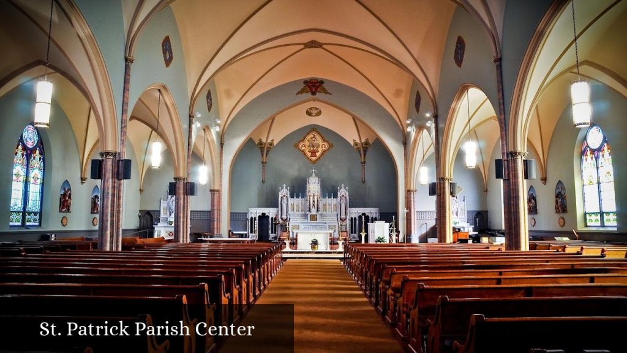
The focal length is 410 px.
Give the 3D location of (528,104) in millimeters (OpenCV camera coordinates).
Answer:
(5527, -1853, 10453)

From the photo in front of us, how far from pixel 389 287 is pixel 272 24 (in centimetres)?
1294

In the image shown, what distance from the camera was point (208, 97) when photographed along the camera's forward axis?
1917cm

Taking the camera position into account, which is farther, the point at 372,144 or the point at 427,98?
the point at 372,144

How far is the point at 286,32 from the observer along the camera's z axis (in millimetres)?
16656

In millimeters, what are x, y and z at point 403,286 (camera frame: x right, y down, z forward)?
(1048, 1276, 4711)

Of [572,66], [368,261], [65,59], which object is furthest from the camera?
[572,66]

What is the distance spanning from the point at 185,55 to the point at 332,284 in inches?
419

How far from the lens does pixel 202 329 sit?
4227 millimetres

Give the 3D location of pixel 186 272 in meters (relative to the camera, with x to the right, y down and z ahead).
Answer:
(-1.61, 1.22, 5.15)

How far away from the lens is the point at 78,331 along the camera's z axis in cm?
278

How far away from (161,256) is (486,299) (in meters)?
5.88

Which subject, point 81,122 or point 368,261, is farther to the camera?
point 81,122

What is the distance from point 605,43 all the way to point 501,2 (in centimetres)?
455

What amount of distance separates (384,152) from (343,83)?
6.75 metres

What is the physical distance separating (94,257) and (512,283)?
6476 millimetres

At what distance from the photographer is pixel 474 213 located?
2547 cm

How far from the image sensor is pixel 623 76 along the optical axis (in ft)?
43.0

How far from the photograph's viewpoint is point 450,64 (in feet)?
48.1

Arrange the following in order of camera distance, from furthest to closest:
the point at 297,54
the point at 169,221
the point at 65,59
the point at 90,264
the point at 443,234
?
the point at 169,221, the point at 297,54, the point at 443,234, the point at 65,59, the point at 90,264

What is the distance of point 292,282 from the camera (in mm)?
9891

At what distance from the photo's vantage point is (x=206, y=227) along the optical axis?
1003 inches

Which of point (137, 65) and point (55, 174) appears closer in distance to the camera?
point (137, 65)
